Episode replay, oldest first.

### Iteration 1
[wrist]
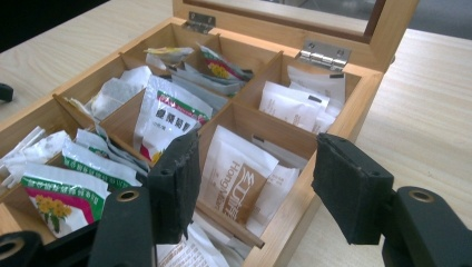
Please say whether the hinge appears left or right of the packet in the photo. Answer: right

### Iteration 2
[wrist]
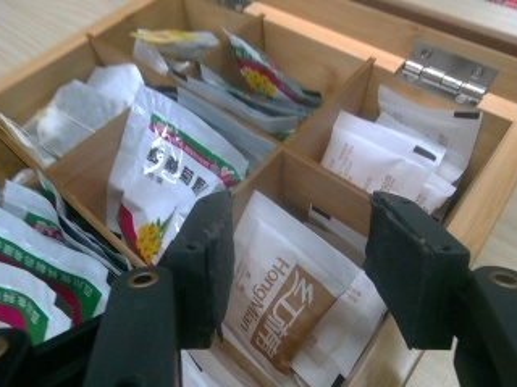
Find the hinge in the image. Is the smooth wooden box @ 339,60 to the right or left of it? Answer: left
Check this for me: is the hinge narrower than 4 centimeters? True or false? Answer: true
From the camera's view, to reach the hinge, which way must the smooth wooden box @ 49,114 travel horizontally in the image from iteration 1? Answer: right
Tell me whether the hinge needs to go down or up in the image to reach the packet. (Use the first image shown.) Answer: down
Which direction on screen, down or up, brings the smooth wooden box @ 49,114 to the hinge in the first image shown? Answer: up
